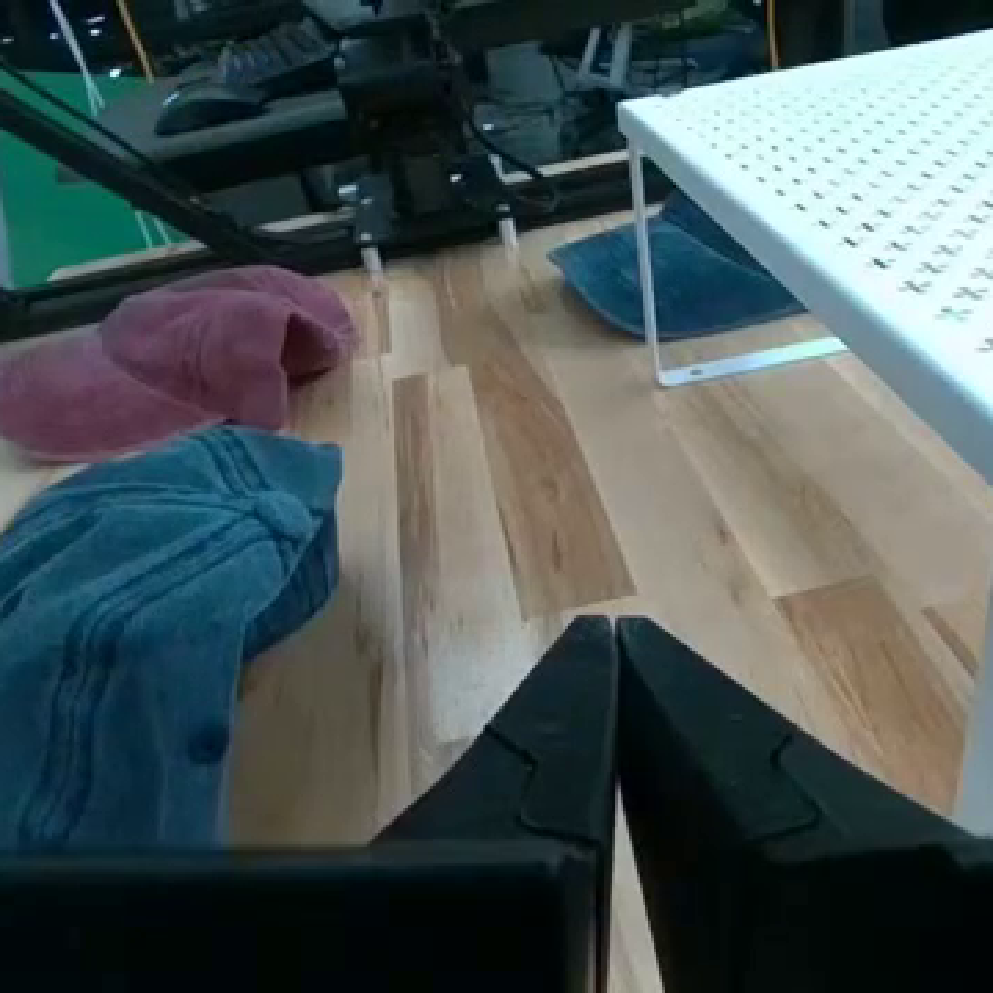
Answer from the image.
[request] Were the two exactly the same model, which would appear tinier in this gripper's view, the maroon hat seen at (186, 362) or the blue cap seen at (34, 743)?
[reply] the maroon hat
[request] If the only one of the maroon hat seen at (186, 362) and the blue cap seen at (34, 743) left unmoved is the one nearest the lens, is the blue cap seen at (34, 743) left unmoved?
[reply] yes
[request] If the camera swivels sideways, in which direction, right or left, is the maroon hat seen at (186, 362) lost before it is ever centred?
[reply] right
